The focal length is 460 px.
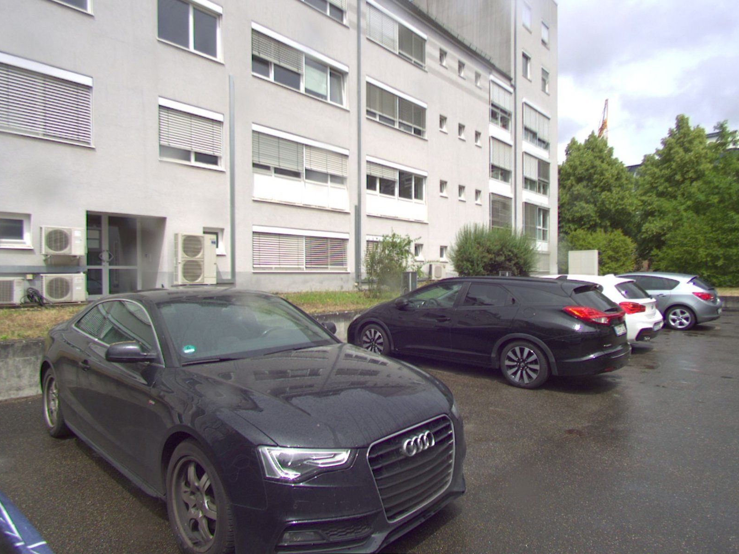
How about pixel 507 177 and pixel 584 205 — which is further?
pixel 584 205

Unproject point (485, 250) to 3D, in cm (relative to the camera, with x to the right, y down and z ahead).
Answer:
(416, -92, 1665)

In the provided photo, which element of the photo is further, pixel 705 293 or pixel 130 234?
pixel 130 234

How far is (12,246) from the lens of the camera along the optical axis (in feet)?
32.0

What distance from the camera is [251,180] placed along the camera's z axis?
46.1 feet

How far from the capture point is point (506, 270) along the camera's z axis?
55.4 feet

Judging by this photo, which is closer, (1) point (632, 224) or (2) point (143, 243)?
(2) point (143, 243)

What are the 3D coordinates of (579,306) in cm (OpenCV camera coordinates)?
(262, 35, 577)

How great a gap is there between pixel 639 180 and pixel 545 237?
2085cm

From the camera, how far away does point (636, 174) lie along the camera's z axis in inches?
1881

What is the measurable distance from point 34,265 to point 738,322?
1879 cm

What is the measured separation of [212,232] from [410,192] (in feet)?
38.1

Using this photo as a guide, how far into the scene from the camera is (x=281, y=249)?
15.0 metres

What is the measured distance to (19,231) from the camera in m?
9.90

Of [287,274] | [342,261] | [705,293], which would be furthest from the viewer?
[342,261]

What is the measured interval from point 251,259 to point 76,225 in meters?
4.75

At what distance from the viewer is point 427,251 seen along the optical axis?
69.0 feet

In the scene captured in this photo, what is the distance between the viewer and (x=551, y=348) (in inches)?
226

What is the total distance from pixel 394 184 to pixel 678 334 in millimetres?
11545

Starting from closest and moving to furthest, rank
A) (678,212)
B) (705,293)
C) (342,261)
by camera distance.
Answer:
1. (705,293)
2. (342,261)
3. (678,212)

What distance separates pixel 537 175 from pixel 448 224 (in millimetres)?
11561

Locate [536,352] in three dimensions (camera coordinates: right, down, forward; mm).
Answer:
(2149, 945, 5946)

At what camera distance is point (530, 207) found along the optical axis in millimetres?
29833
